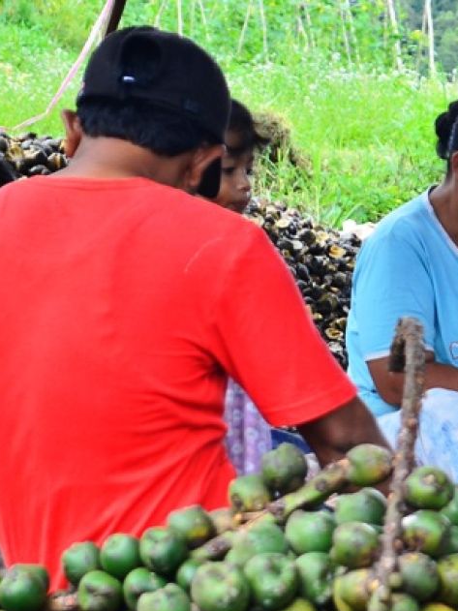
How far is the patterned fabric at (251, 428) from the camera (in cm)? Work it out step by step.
Endpoints: (232, 380), (239, 476)
Real size ≈ 22.7 cm
Size in the image = √((239 - 232)² + (476 - 380)²) = 96 px
Focal length ≈ 1260 px
Depth = focal length × real size / size in the image = 1260 × 22.7 / 96 = 297.9 cm
